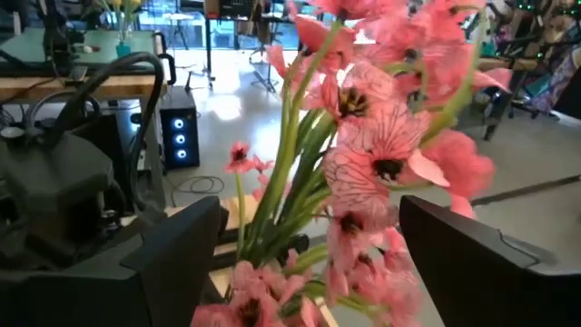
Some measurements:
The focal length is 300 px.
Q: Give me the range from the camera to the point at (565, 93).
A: Its depth is about 3.63 m.
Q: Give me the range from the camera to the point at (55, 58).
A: Its depth is about 1.20 m.
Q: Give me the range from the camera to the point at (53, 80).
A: Its depth is about 1.16 m.
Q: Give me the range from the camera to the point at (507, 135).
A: Its depth is about 3.24 m.
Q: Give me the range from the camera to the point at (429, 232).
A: Its depth is about 0.09 m.
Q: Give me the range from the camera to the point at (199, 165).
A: Its depth is about 2.18 m.
